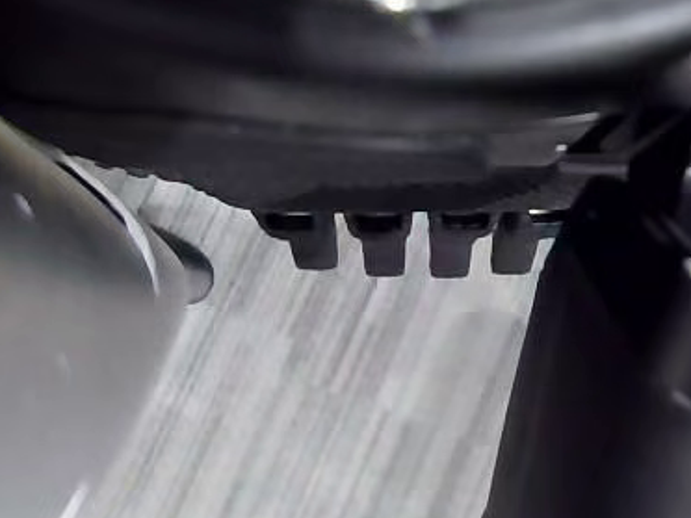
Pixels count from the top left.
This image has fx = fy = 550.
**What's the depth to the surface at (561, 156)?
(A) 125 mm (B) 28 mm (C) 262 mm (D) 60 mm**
(D)

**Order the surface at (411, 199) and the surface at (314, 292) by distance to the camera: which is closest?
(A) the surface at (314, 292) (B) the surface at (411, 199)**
(B)

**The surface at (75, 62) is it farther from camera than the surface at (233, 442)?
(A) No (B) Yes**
(A)

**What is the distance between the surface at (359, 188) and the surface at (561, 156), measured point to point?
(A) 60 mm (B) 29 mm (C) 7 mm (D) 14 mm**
(B)

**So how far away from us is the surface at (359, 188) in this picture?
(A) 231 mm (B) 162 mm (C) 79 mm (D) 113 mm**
(C)

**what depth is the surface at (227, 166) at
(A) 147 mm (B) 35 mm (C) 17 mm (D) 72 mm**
(D)

